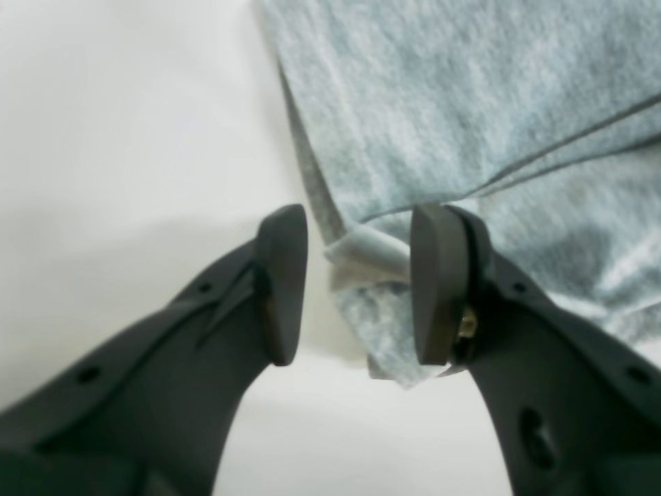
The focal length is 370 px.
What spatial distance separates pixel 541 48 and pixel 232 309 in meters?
0.143

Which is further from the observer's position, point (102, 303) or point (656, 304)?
point (102, 303)

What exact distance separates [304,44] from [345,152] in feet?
0.156

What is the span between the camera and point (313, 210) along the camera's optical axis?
0.191 meters

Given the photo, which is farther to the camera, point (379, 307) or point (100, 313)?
point (100, 313)

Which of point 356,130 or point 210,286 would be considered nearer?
point 210,286

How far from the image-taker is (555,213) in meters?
0.137

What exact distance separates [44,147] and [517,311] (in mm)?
277

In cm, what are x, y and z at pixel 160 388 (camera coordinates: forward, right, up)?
(6.7, -2.9, -2.4)

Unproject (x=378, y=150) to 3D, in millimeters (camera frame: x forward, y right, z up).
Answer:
(159, 21, 42)

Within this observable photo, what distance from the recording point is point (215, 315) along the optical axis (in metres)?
0.079

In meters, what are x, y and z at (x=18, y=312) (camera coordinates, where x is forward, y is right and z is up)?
(0.299, -0.230, -0.048)

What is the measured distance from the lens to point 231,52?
0.595 ft

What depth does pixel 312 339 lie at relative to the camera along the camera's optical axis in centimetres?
21.9

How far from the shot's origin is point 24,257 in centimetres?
27.7

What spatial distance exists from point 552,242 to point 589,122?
4.8 centimetres

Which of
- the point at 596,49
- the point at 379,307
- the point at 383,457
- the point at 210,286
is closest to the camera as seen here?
the point at 210,286

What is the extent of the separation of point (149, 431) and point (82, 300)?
253mm

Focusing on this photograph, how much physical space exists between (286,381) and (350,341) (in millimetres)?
57

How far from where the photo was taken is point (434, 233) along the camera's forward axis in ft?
0.285

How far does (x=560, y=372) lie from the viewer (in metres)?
0.062

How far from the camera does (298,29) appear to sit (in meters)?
0.159

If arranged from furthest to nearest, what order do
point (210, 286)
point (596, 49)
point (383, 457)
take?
point (383, 457) > point (596, 49) > point (210, 286)
